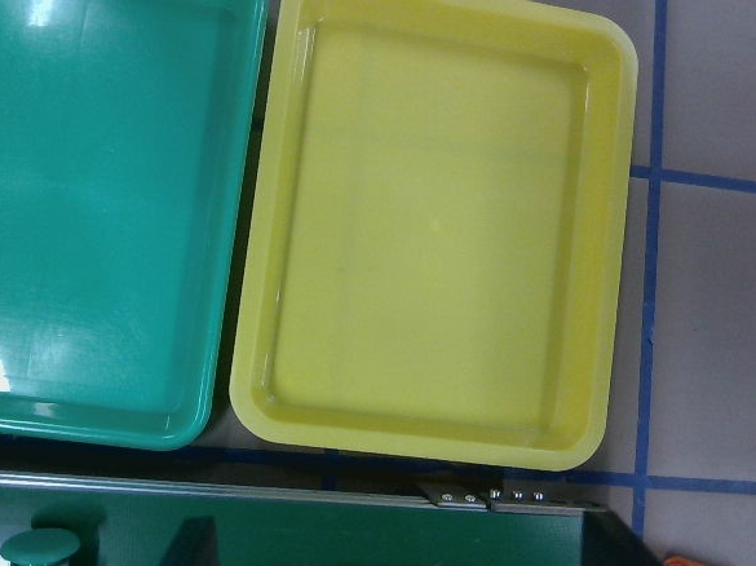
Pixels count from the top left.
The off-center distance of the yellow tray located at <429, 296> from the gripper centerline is 5 cm to the right.
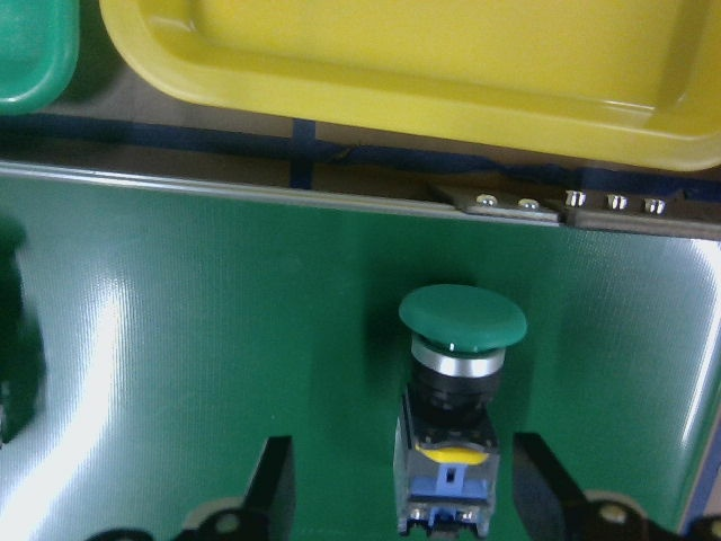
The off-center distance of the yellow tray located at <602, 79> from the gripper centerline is 9 cm to the right.
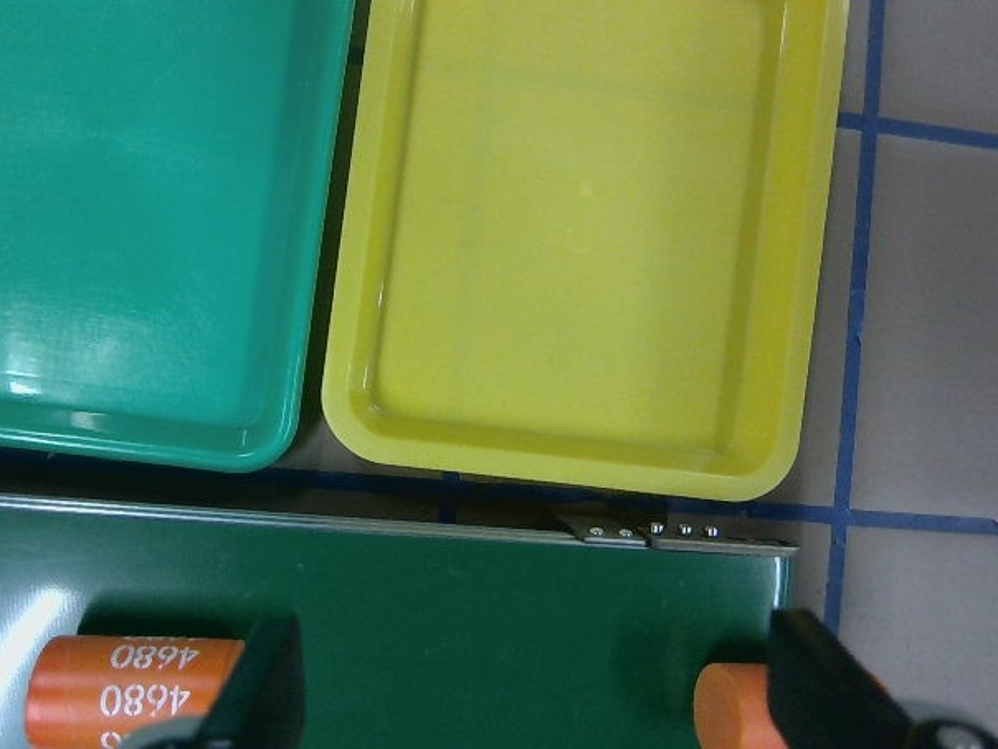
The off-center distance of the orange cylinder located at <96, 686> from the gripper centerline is 17 cm to the left.
